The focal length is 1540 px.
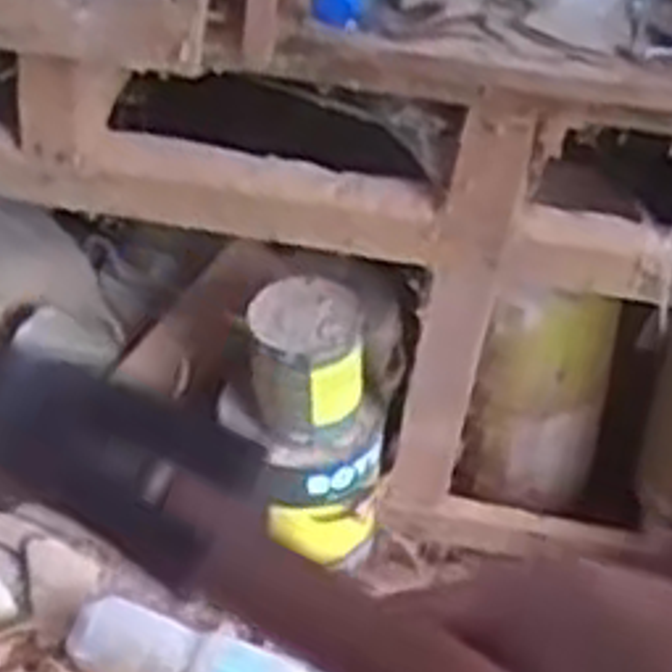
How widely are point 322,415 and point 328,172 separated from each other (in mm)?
264

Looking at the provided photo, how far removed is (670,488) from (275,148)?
566 millimetres

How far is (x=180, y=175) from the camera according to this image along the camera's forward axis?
56.29 inches

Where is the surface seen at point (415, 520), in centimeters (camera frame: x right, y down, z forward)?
(8.5, 19.9, 165.3)

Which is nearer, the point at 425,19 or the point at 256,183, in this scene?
the point at 425,19

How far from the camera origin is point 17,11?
109.7 centimetres

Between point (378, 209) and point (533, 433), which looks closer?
point (378, 209)

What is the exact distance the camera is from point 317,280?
1533 mm

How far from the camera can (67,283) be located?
1.735 meters

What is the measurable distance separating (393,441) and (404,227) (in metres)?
0.295

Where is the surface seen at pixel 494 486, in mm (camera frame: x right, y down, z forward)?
(172, 164, 1670)

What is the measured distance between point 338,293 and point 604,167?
349mm

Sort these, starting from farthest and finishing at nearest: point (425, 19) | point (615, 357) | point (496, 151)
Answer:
point (615, 357) → point (496, 151) → point (425, 19)

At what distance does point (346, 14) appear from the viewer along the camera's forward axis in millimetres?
1128

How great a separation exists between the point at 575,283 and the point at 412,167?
0.652 feet

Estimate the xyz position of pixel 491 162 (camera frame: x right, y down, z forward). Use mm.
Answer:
(133, -148, 1330)

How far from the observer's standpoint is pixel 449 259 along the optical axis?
139.6 cm

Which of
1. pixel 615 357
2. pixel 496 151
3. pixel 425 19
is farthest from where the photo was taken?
pixel 615 357

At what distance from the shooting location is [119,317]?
5.695ft

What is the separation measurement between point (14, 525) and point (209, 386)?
0.313 metres

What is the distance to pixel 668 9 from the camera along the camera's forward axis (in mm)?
1208

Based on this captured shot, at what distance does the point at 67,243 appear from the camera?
5.639ft
